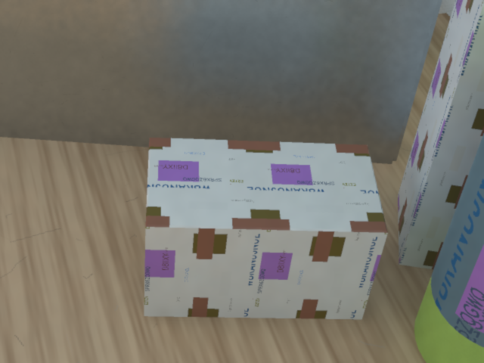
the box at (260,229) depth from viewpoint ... 43.6 centimeters
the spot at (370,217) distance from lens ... 44.9 centimeters
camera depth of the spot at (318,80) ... 54.4 centimeters
